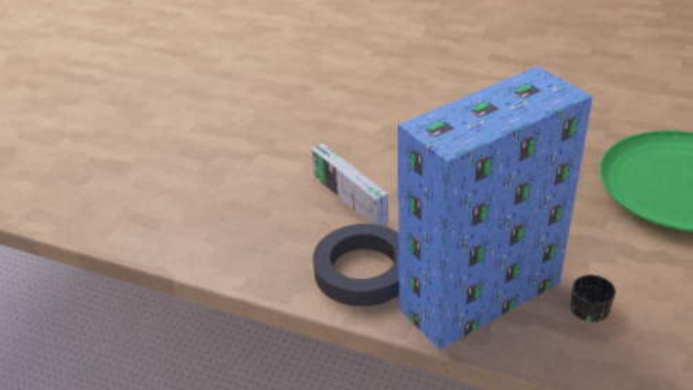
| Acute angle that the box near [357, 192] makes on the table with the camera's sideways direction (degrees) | 54° |
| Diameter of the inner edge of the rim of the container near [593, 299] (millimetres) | 41 mm |
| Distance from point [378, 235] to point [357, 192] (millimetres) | 76 mm |
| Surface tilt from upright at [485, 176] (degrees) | 0° |
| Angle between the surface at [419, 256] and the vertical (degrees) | 0° |
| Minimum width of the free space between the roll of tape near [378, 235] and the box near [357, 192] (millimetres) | 18 mm |
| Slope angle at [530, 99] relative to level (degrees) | 0° |
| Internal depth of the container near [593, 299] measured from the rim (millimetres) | 22 mm |
